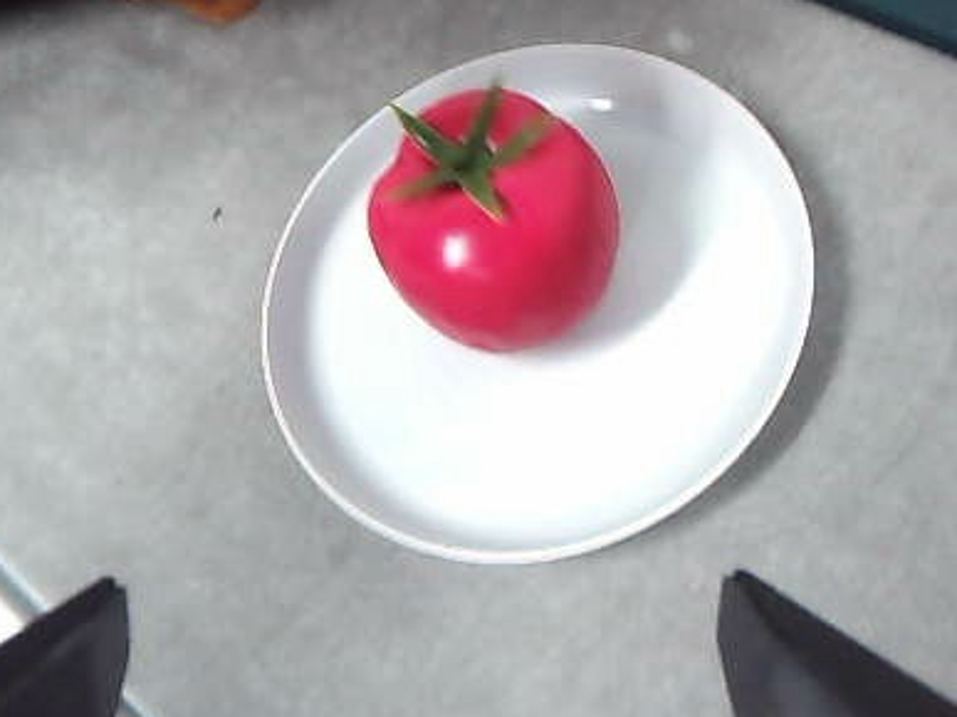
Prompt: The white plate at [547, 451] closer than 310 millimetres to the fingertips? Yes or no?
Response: Yes

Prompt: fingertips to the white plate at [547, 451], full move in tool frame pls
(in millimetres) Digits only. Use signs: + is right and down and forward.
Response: (40, 90, 218)

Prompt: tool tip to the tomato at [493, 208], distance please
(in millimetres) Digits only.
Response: 216

